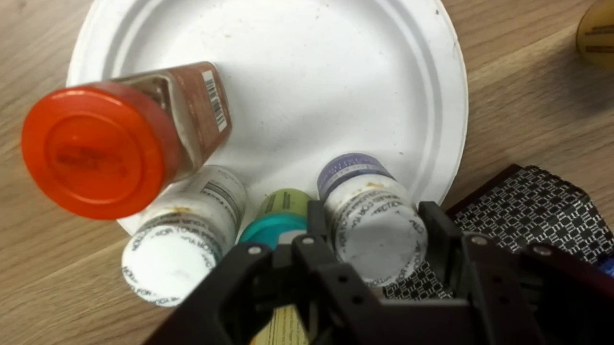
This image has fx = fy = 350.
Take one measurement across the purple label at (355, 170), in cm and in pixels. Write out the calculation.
True span ≈ 3.8 cm
Endpoints: (317, 183), (380, 163)
Span in the image = sqrt((380 - 317)^2 + (183 - 163)^2) = 66 px
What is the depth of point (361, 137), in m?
0.22
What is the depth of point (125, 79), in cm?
12.1
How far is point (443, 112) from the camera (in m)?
0.20
